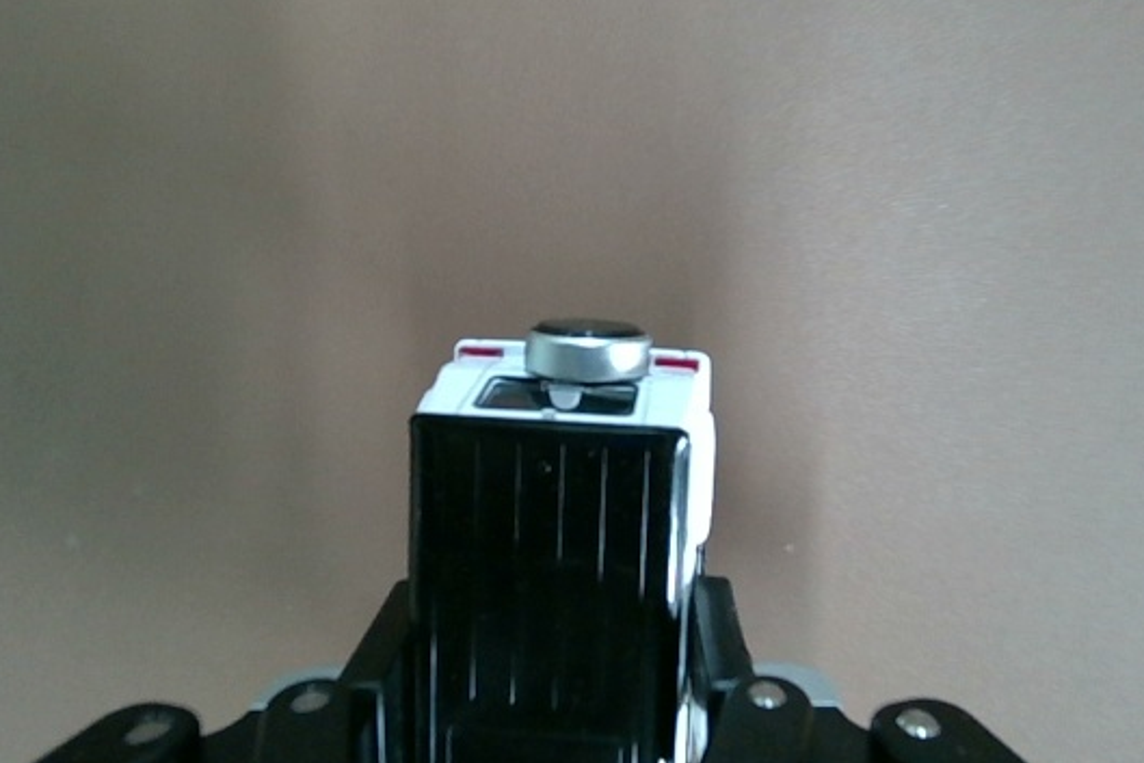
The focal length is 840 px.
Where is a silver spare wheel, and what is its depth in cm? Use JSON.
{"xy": [589, 353], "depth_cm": 13.2}
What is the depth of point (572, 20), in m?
0.185
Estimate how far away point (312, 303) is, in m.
0.196
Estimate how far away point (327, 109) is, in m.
0.192
